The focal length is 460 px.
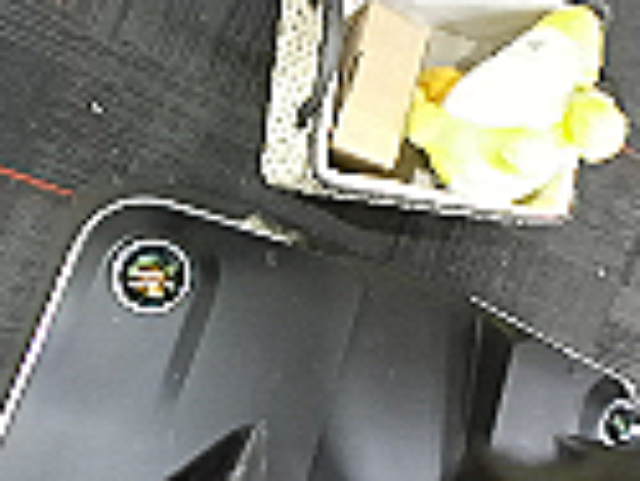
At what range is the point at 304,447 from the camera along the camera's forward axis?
0.370 meters

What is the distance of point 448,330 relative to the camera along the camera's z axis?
0.492 meters

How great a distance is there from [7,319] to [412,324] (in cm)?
45.1

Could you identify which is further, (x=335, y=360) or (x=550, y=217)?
(x=550, y=217)

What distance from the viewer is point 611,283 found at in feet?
2.919

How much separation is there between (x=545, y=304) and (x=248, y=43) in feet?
2.195

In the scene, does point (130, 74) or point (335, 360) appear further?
point (130, 74)

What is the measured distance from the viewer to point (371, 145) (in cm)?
51.0

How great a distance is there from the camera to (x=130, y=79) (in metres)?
0.551

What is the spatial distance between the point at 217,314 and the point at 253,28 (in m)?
0.419

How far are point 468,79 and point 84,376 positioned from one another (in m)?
0.488

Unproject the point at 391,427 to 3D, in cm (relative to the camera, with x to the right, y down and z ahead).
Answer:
(7.0, 18.4, 44.5)

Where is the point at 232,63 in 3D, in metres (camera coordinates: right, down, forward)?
(-0.111, -0.227, 0.595)

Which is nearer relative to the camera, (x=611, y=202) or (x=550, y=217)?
(x=550, y=217)

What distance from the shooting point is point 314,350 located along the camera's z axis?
37.7cm

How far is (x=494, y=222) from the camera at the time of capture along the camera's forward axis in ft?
2.588

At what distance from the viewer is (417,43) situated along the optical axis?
1.715 feet

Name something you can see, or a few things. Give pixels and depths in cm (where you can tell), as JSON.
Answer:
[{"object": "dark grey carpet floor", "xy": [53, 115], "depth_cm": 52.2}, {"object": "small cream woven basket", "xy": [289, 120]}]
